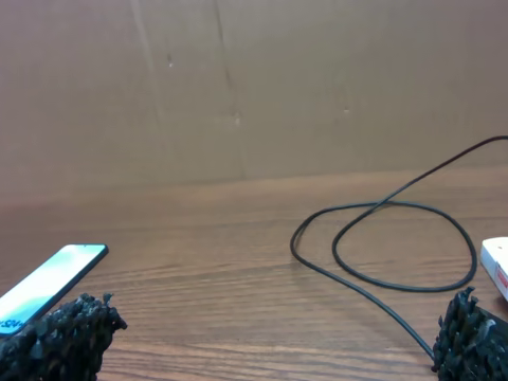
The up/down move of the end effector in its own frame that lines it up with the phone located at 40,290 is 0.210 meters down.
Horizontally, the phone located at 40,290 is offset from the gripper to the left.
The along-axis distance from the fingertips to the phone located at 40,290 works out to 0.248 meters.
